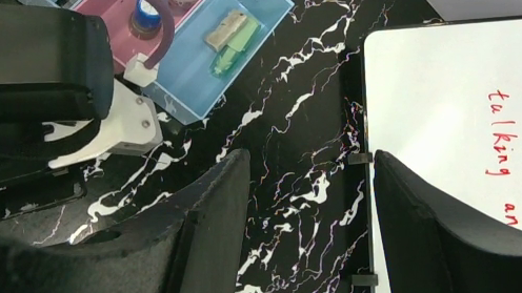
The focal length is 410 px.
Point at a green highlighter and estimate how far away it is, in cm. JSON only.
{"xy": [240, 42], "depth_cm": 48.3}
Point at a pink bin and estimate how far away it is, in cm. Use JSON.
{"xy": [109, 2], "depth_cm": 42.9}
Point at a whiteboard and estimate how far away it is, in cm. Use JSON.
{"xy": [497, 110], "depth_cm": 50.2}
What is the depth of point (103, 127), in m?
0.277
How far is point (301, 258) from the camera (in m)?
0.486
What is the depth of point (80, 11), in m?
0.374
